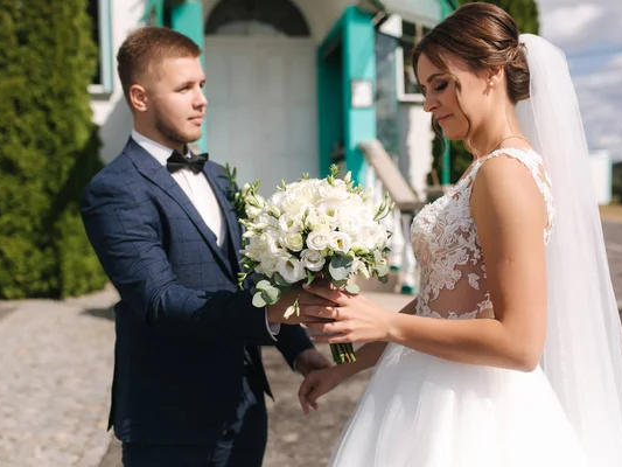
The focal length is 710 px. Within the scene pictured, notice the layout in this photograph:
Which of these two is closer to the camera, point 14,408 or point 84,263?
point 14,408

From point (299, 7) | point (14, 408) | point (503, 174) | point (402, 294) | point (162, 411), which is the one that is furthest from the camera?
point (299, 7)

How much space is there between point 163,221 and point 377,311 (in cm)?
86

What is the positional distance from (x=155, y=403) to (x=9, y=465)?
244cm

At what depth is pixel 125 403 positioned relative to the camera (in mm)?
2482

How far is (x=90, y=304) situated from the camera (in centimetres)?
899

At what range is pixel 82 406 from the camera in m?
5.36

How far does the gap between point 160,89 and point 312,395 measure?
1263 mm

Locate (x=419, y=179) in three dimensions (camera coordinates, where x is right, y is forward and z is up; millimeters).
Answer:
(1827, 11970, 913)

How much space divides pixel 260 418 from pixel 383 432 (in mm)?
649

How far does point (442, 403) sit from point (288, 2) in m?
9.81

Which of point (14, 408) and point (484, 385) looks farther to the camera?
point (14, 408)

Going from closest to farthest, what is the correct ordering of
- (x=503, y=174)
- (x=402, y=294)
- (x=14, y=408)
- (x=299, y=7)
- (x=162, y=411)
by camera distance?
(x=503, y=174) < (x=162, y=411) < (x=14, y=408) < (x=402, y=294) < (x=299, y=7)

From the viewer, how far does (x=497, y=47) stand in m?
2.11

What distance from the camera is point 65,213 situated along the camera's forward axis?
920 cm

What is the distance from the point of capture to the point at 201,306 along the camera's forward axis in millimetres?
2209

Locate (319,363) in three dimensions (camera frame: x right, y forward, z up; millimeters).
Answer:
(31, 2715, -495)

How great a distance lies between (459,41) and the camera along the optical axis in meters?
2.11

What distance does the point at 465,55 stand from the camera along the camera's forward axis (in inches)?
82.7

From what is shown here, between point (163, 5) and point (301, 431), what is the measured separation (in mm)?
6289

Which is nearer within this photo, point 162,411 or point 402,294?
point 162,411

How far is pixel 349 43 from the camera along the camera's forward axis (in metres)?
9.41

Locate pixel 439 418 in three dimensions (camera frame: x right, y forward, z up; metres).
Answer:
(0.38, 2.08, -0.54)
